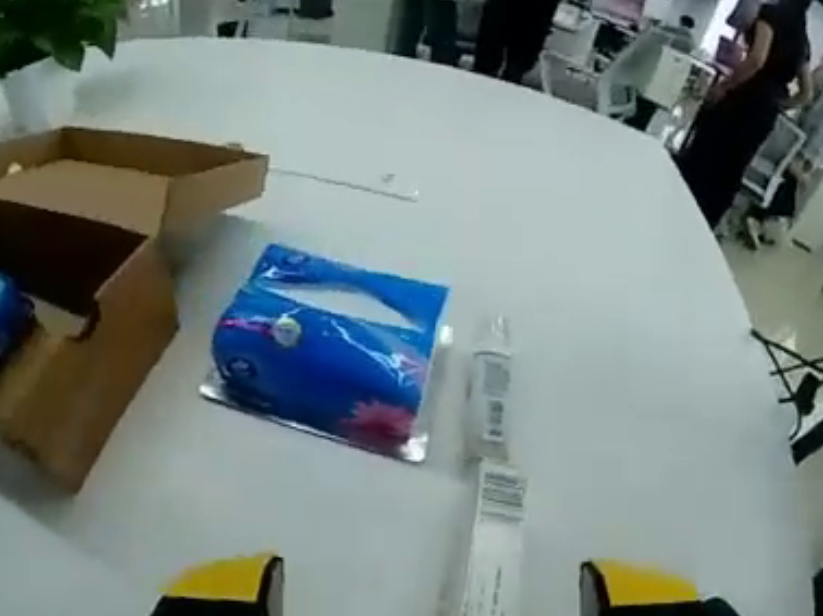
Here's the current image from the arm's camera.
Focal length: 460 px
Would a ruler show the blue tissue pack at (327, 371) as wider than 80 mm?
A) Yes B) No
A
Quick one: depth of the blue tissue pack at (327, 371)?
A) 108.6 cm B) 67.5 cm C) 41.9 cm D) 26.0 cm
D
